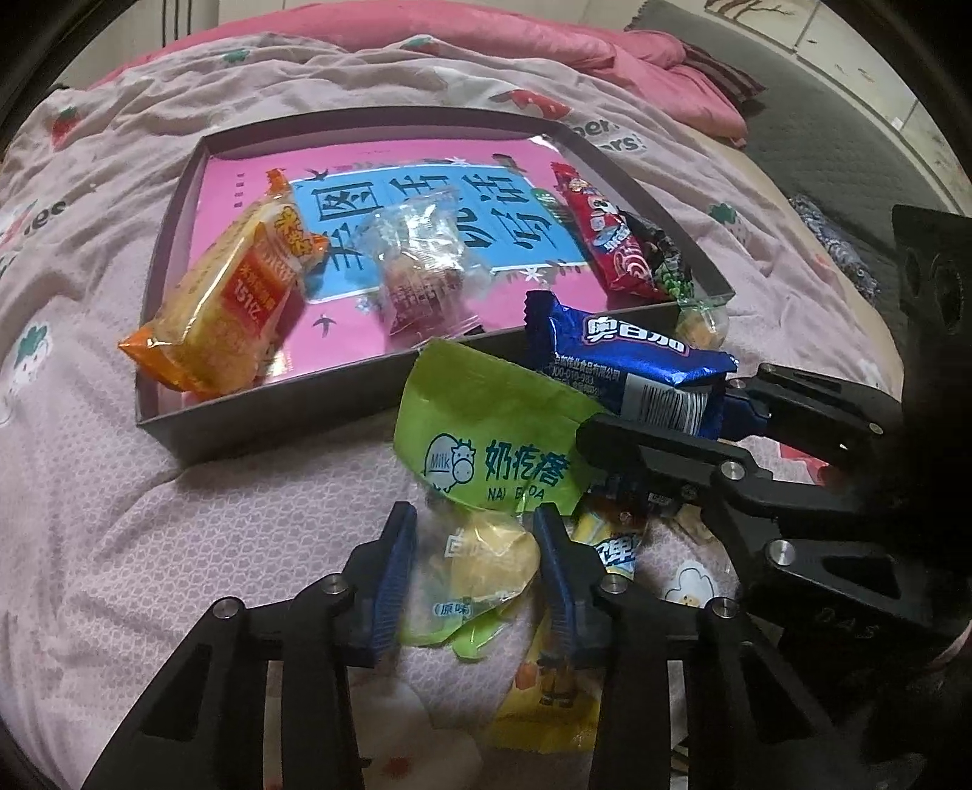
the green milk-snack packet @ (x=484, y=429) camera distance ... 9.6cm
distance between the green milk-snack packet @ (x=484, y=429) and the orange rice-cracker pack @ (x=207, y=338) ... 8.8cm
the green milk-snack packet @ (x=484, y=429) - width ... 3.9cm
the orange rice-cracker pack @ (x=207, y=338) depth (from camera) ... 9.1cm
